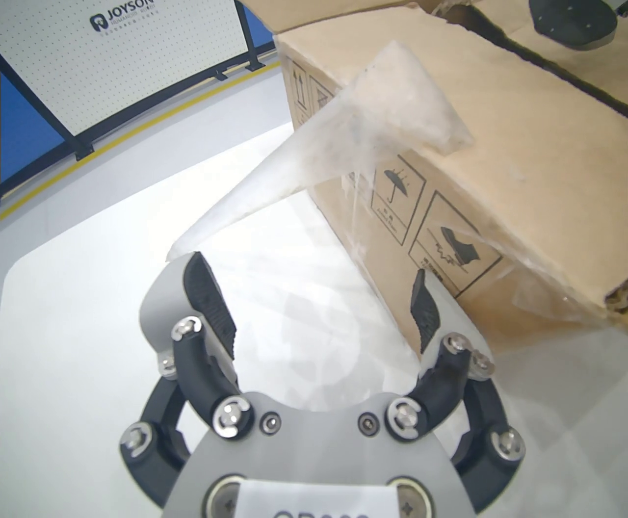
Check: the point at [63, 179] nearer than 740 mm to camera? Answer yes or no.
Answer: No.
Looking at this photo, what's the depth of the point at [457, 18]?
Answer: 196 mm.
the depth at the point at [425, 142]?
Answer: 88 mm.
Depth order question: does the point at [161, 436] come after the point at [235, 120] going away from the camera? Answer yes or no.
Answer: No.
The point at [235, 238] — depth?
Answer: 276 mm.
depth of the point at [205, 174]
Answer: 339 mm.
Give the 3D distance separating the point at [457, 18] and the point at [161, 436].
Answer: 350 mm.
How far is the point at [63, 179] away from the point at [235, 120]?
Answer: 1223 mm.
